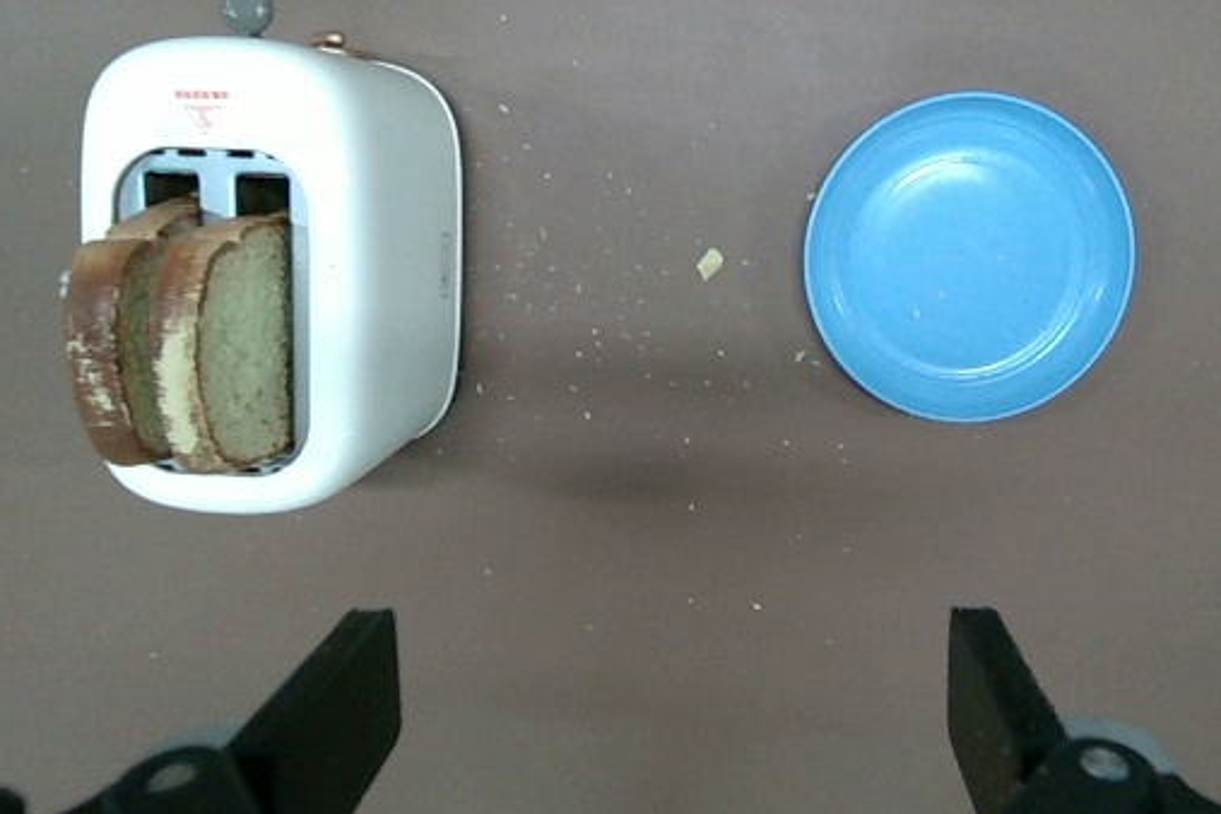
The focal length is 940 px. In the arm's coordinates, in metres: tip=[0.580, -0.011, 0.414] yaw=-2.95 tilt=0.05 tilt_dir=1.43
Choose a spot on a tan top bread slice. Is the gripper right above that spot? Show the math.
Tan top bread slice: at (109, 347)
Spot straight below the gripper: (730, 283)
Gap right in the picture: about -0.237 m
Gap up in the picture: about 0.011 m (measured in the arm's xy plane; from this camera angle, the point appears below the landing spot)
Picture right, in the arm's axes = (cos(yaw), sin(yaw)) = (cos(-2.95), sin(-2.95)) = (-0.982, -0.190)
Picture up, in the arm's axes = (-sin(yaw), cos(yaw)) = (0.190, -0.982)
Move = gap right * picture right + gap up * picture up = -0.237 * (-0.982, -0.190) + 0.011 * (0.190, -0.982) = (0.235, 0.034) m
Target = tip + move = (0.580, -0.011) + (0.235, 0.034) = (0.815, 0.023) m
Length of the move = sqrt(0.235^2 + 0.034^2) = 0.237 m
Lined up (within 0.02 m)? 0.237 >= 0.02, so no
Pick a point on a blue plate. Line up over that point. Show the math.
Blue plate: at (971, 227)
Spot straight below the gripper: (730, 283)
Gap right in the picture: about 0.149 m
Gap up in the picture: about 0.033 m
Picture right, in the arm's axes = (cos(yaw), sin(yaw)) = (cos(-2.95), sin(-2.95)) = (-0.982, -0.190)
Picture up, in the arm's axes = (-sin(yaw), cos(yaw)) = (0.190, -0.982)
Move = gap right * picture right + gap up * picture up = 0.149 * (-0.982, -0.190) + 0.033 * (0.190, -0.982) = (-0.140, -0.061) m
Target = tip + move = (0.580, -0.011) + (-0.140, -0.061) = (0.440, -0.072) m
Length of the move = sqrt((-0.140)^2 + (-0.061)^2) = 0.153 m
Lined up to begin with (within 0.02 m)? 0.153 >= 0.02, so no
